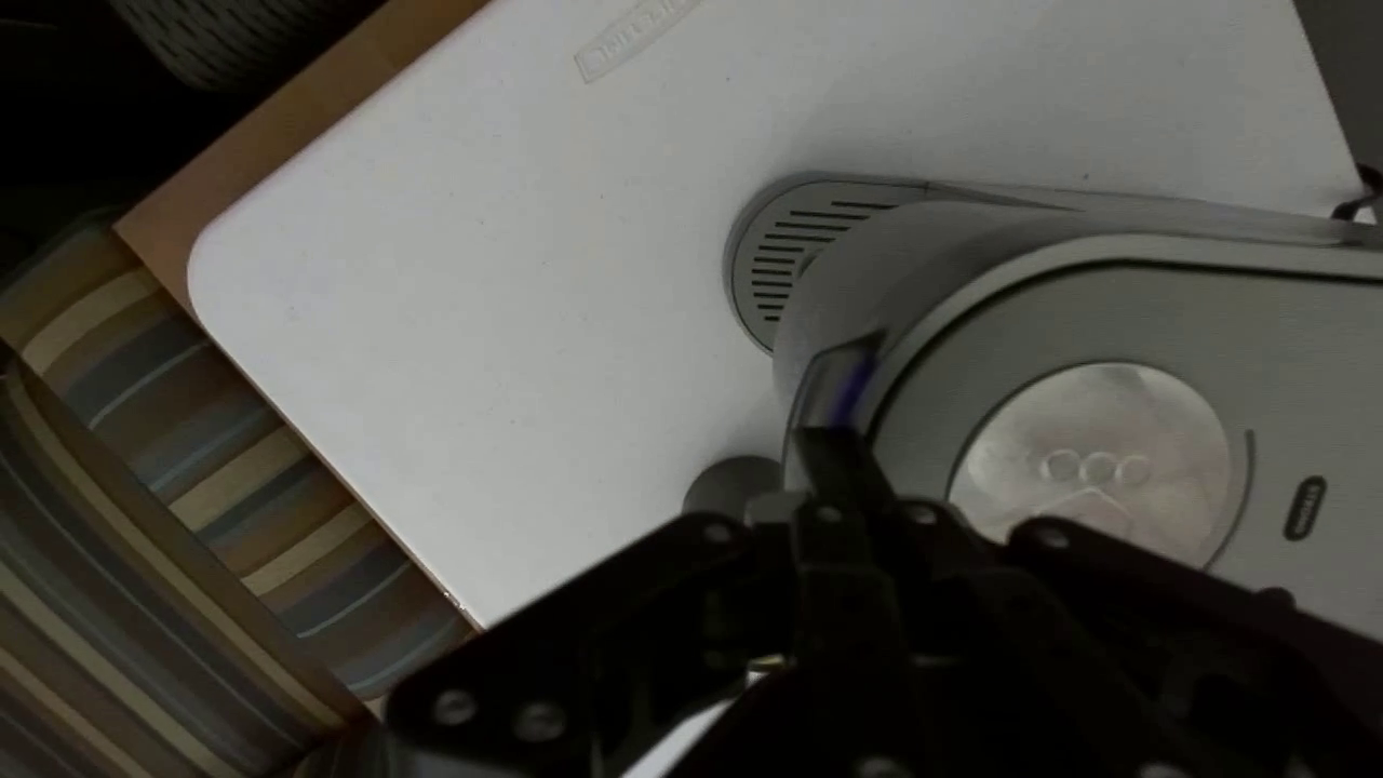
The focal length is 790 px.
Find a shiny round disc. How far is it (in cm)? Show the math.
Position in the image: (1097, 450)
Edges: (972, 441), (1231, 473)
Size in pixels = sqrt((1231 - 972)^2 + (473 - 441)^2) = 261 px
True size: about 6.0 cm
Depth = focal length * true size / size in pixels = 790 * 6.0 / 261 = 18.2 cm
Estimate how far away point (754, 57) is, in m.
0.427
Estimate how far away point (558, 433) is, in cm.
49.0
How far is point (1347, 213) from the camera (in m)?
0.469
